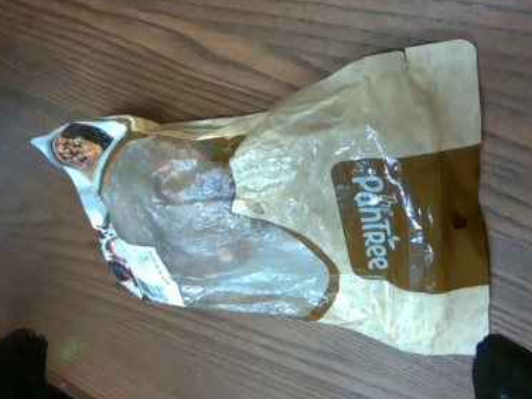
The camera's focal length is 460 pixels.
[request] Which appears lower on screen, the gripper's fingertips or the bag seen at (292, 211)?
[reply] The gripper's fingertips.
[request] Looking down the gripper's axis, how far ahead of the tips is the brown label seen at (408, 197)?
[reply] 0.108 meters.
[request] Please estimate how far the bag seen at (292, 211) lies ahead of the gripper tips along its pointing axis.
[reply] 0.119 meters.
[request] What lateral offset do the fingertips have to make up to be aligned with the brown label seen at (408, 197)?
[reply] 0.059 meters to the right.
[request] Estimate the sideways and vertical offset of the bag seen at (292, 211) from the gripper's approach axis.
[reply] 0.009 meters to the right and 0.028 meters down.
